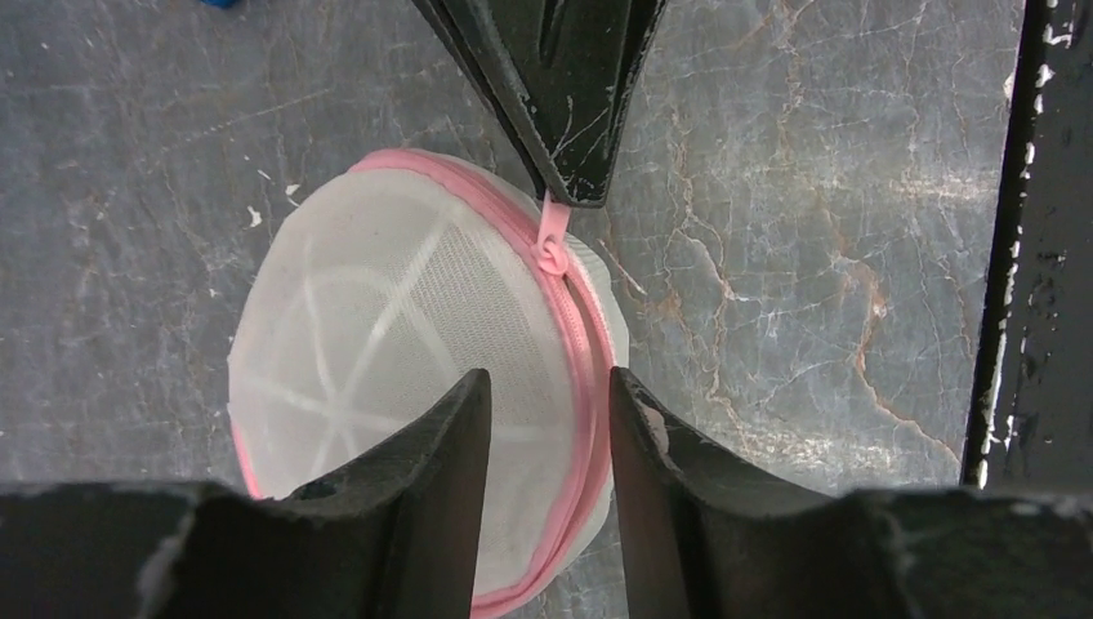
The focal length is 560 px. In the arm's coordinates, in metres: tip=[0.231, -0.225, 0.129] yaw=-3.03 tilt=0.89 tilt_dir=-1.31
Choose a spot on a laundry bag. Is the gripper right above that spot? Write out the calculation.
Laundry bag: at (427, 280)
Spot straight below the gripper: (547, 380)
Offset right in the image ≈ -0.035 m
Offset up in the image ≈ 0.028 m
Image right, in the arm's axes = (cos(yaw), sin(yaw)) = (cos(-3.03), sin(-3.03)) = (-0.994, -0.111)
Image up, in the arm's axes = (-sin(yaw), cos(yaw)) = (0.111, -0.994)
Move = offset right × image right + offset up × image up = -0.035 × (-0.994, -0.111) + 0.028 × (0.111, -0.994) = (0.038, -0.024) m
Goal = tip + move = (0.231, -0.225) + (0.038, -0.024) = (0.269, -0.249) m
Distance to move = √(0.038² + (-0.024)²) = 0.045 m
Lined up (within 0.02 m)? 0.045 ≥ 0.02, so no
